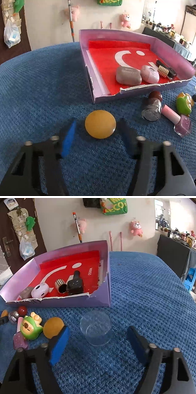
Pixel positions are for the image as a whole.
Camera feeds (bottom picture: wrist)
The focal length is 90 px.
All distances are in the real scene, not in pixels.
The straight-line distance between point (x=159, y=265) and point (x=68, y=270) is 0.308 metres.
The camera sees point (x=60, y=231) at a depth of 1.058 metres.
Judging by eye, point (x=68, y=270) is 0.282 metres from the camera.
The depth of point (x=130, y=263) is 0.271 metres.
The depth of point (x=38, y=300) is 0.144 metres.
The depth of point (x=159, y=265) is 0.256 metres.
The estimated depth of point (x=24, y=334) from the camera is 0.108 metres.
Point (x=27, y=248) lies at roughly 0.740 metres from the camera.
